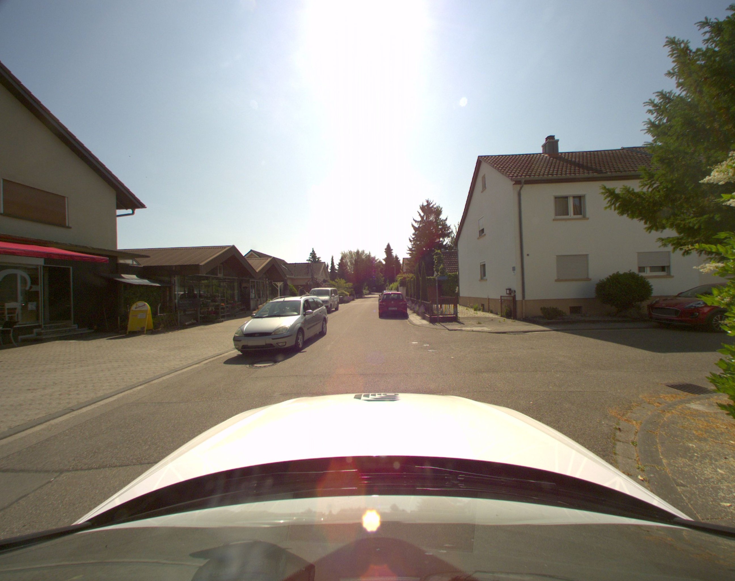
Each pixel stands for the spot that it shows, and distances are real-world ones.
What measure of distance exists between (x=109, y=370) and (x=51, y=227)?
9.02 m

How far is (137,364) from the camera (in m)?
6.83

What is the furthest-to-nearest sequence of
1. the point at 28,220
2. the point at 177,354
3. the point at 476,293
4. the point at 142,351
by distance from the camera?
the point at 476,293 → the point at 28,220 → the point at 142,351 → the point at 177,354

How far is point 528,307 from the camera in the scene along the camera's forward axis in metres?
12.9

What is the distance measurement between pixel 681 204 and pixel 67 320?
18.4 m

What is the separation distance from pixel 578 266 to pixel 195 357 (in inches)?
614

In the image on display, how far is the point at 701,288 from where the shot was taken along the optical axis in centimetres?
227

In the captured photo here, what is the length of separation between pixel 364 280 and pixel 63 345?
2328 inches

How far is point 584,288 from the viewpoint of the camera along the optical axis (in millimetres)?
12779

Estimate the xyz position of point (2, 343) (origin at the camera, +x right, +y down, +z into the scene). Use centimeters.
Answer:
(-1257, 185, 934)

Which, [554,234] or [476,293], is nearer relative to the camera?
[554,234]

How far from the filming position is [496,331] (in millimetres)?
10187

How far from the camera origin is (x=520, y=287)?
42.3 feet

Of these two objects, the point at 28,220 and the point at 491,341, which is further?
the point at 28,220

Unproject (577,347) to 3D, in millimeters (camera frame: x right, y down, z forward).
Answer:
(5167, 1445, 6935)

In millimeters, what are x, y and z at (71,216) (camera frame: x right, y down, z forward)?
(-12636, -2992, 11558)

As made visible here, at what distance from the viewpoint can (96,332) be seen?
475 inches

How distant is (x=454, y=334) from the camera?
960cm

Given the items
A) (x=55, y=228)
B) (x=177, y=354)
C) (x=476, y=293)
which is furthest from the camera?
(x=476, y=293)

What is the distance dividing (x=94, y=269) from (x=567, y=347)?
60.4 feet

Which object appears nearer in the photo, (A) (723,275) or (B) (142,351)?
(A) (723,275)

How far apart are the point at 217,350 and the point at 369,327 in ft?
18.4

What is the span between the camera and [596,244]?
501 inches
